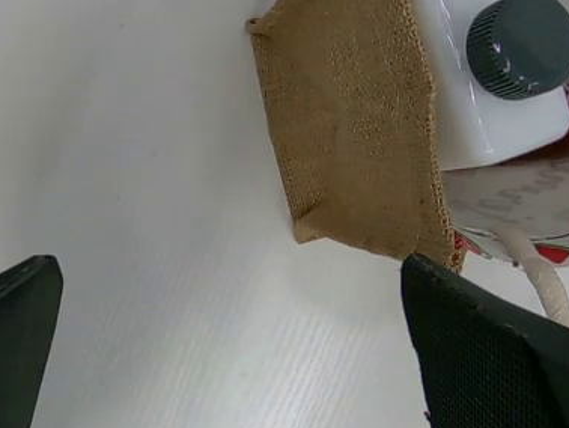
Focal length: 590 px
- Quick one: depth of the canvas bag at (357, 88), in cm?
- about 26.9 centimeters
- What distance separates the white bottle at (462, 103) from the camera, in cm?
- about 22.2 centimeters
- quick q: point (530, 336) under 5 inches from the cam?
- yes
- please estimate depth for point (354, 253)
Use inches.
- about 14.9 inches
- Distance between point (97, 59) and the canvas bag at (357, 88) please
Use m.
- about 0.156 meters
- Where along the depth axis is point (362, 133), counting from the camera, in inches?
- about 11.0 inches
